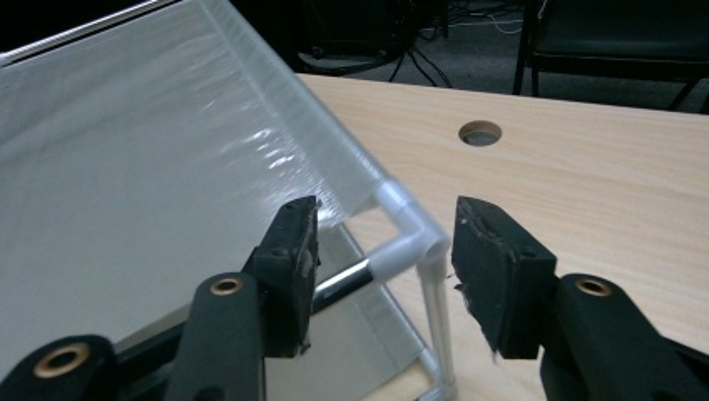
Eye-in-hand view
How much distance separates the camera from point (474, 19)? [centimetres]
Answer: 197.5
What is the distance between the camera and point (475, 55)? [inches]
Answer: 67.8
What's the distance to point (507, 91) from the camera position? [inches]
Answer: 58.5
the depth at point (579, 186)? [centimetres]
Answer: 35.3
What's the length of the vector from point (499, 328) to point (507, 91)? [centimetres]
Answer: 160.9
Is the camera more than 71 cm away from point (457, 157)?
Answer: no
